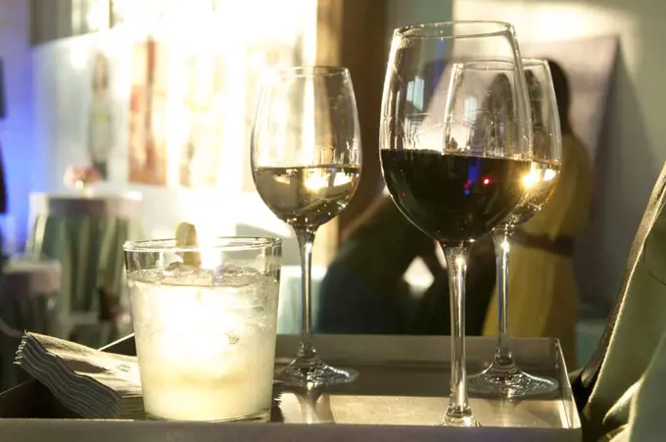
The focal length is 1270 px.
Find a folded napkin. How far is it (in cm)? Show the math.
Location: (83, 376)
Edges: (19, 347), (142, 404)
Span in pixels = √((142 − 19)² + (404 − 347)²) = 136 px
Real span ≈ 7.7 cm
Depth = focal length × real span / span in pixels = 1270 × 7.7 / 136 = 71.9 cm
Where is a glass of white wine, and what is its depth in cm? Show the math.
Location: (510, 226)
Edges: (507, 397), (540, 59)
Span in pixels = √((540 − 507)² + (397 − 59)²) = 340 px
Real span ≈ 22.5 cm
Depth = focal length × real span / span in pixels = 1270 × 22.5 / 340 = 84.0 cm
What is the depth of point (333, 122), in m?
0.869
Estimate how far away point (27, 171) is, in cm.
124.4
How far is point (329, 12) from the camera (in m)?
1.087
